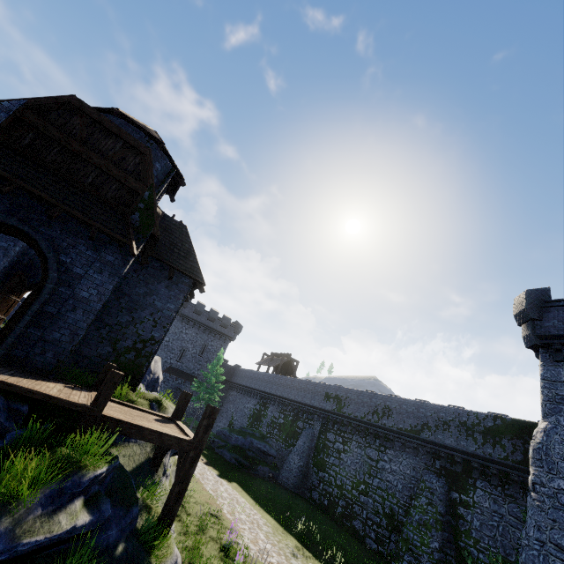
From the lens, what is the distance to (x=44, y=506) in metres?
4.91

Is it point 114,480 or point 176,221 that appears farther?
point 176,221

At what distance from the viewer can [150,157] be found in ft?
38.1

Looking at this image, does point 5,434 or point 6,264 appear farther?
point 6,264

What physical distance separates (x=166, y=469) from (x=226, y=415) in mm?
36346

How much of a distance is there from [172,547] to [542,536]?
577 inches

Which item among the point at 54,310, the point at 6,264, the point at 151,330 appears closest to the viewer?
the point at 54,310

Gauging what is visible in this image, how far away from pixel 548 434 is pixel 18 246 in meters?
28.5

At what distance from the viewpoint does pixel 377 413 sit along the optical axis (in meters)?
24.1

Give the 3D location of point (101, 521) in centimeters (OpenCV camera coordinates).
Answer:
(-372, 494, 583)

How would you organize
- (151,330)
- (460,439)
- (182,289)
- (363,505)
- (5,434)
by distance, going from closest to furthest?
(5,434) → (151,330) → (182,289) → (460,439) → (363,505)

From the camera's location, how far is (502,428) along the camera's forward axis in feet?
56.0

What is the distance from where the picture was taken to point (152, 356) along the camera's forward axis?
13625mm

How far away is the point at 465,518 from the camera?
16.7 meters

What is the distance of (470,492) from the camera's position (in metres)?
17.2

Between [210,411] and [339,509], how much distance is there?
2168cm

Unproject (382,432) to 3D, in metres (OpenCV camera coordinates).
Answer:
(8.18, 12.29, 23.06)

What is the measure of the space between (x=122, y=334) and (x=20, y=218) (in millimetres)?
5756

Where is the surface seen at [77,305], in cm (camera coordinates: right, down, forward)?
(-685, 78, 942)

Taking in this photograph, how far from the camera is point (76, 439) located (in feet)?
20.4

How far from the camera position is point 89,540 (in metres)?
5.77

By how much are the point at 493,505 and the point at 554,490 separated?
550 cm

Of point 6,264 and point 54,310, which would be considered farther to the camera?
point 6,264
